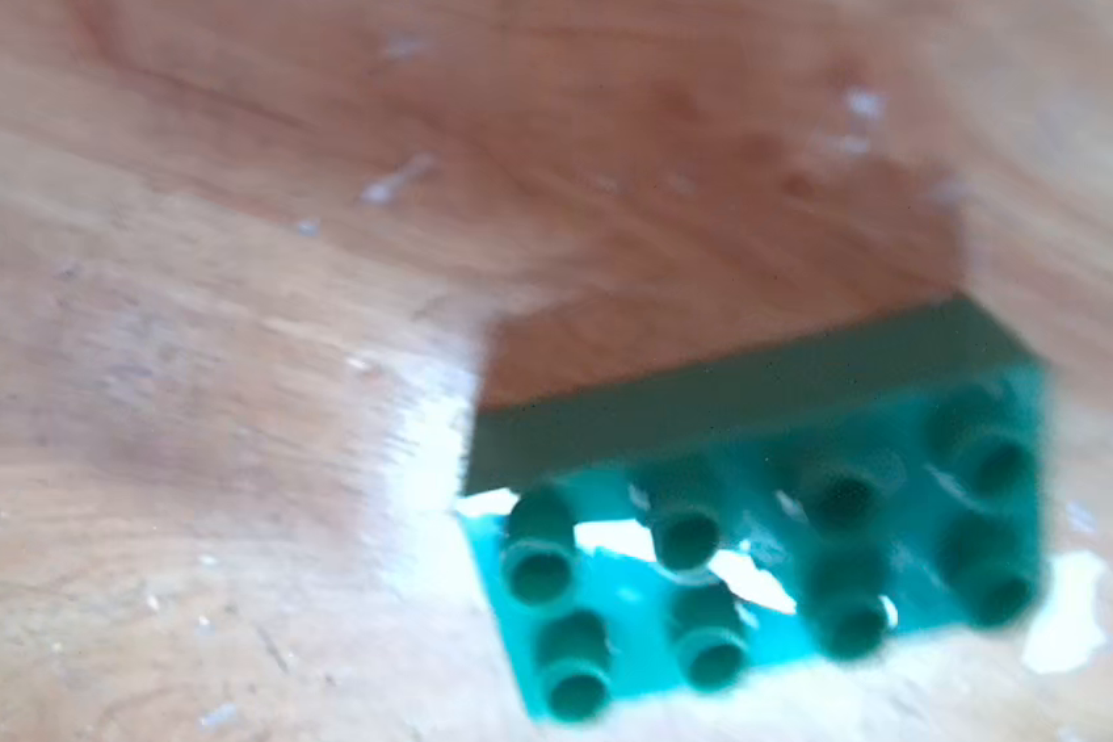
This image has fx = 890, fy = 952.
### What's the span of the long dark green plastic brick at (x=759, y=519) along its longest direction? (in inches) Number only.
2.4

### Find the distance between the long dark green plastic brick at (x=759, y=519) and the camera. (in inches) Number only.
3.8

